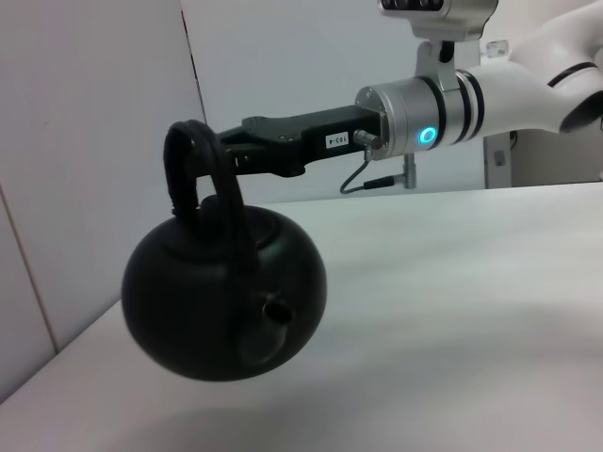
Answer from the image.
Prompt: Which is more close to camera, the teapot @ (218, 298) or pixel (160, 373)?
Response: The teapot @ (218, 298) sits closer.

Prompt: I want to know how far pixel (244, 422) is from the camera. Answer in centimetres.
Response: Depth: 41.6 centimetres.

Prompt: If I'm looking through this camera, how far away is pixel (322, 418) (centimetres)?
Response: Approximately 40.6 centimetres.

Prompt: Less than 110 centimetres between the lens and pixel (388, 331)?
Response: yes

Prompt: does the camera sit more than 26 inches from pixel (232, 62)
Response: yes

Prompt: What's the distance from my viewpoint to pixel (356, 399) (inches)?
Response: 16.5 inches, roughly.

